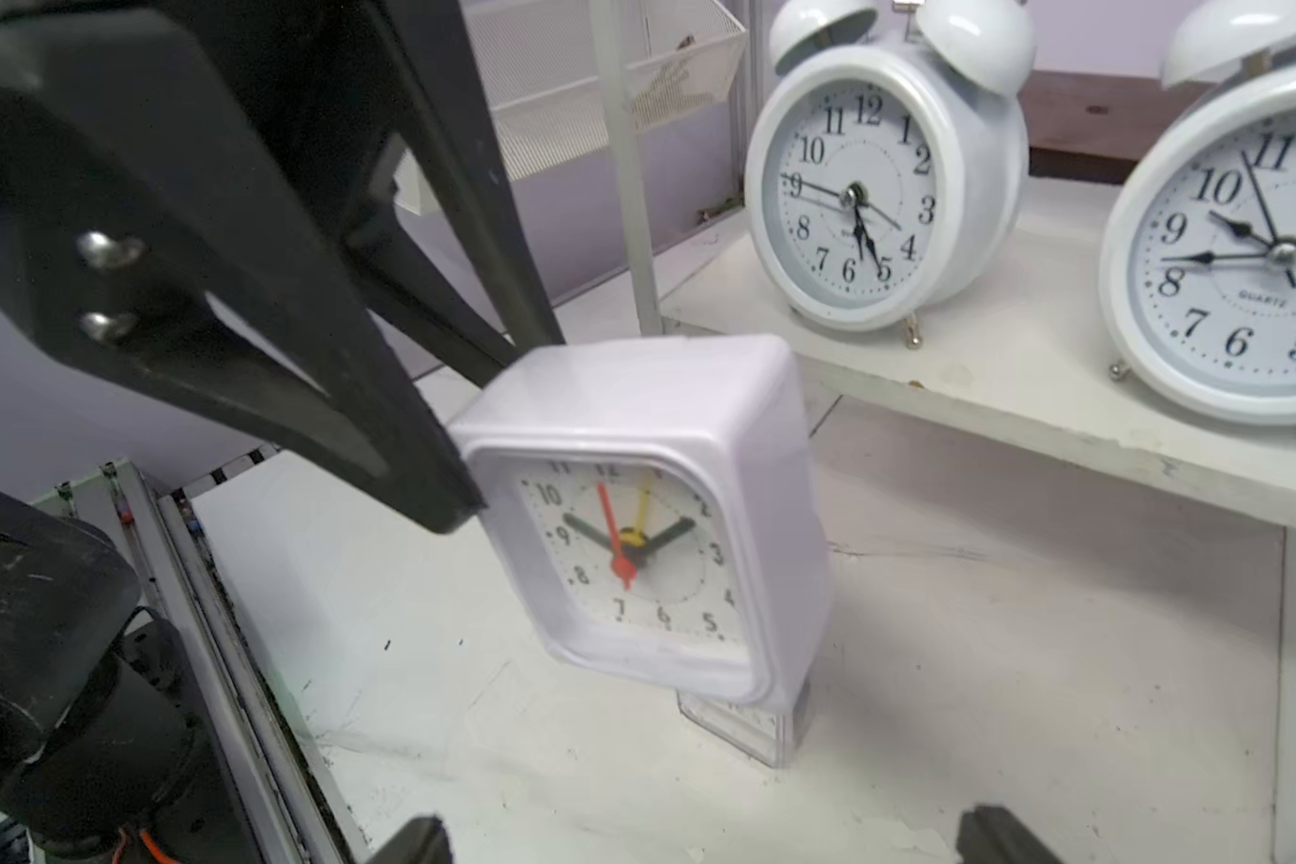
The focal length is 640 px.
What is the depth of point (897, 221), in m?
0.209
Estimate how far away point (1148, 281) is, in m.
0.186
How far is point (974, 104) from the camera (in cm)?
18.5
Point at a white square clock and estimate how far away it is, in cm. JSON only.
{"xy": [632, 448], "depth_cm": 9.5}
